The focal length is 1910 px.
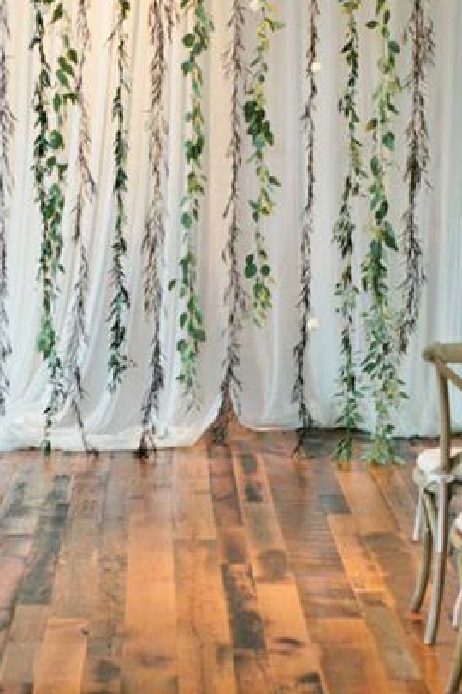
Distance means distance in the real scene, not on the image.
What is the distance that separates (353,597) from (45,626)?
0.97 meters

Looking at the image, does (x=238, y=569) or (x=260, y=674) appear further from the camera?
(x=238, y=569)

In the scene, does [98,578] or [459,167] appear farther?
[459,167]

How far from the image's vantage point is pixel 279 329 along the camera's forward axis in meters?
8.43

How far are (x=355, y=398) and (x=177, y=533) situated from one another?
5.64 feet

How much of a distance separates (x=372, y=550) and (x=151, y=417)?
6.69 ft

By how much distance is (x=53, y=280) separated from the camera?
26.8 feet

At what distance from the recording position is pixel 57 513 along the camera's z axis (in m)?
6.96

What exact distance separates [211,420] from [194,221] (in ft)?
3.05

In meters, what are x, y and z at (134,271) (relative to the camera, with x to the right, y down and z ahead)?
(-0.41, -0.32, 8.25)

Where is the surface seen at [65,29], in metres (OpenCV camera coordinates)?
(-0.68, -1.29, 7.94)

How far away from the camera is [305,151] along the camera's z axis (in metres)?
8.40

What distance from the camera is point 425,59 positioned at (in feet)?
27.1

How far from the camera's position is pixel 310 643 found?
5.36m

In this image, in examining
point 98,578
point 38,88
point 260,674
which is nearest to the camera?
point 260,674

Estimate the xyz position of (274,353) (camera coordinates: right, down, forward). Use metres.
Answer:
(0.19, 0.03, 8.45)

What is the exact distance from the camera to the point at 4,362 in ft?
27.1

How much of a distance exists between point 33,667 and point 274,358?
3.49 meters

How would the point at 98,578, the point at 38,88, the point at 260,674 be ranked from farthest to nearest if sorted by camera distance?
the point at 38,88 > the point at 98,578 > the point at 260,674

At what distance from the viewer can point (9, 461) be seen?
7.84m

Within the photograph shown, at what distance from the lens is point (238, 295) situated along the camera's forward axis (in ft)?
27.5

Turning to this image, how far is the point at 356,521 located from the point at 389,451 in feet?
3.58

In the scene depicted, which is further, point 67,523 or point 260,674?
point 67,523
